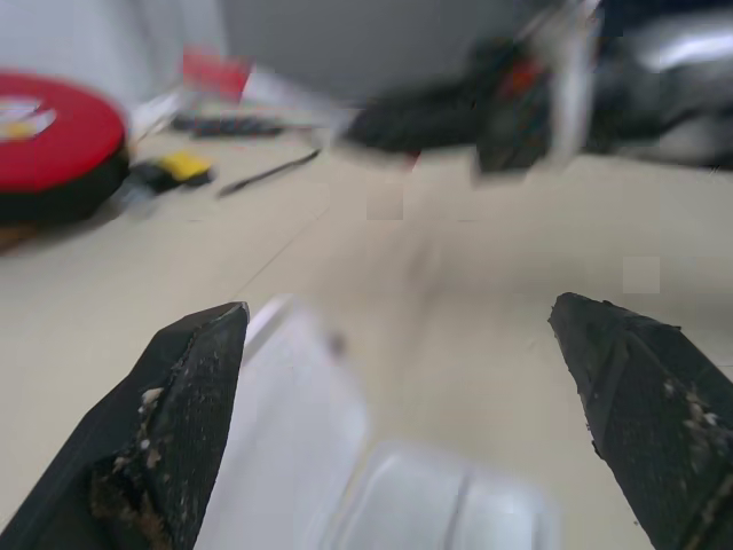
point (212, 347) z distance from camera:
0.081 metres
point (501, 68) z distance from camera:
0.196 metres
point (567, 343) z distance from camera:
0.097 metres
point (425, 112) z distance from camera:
0.205 metres
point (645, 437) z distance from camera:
0.071 metres
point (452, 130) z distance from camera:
0.203 metres
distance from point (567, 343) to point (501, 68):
0.145 metres
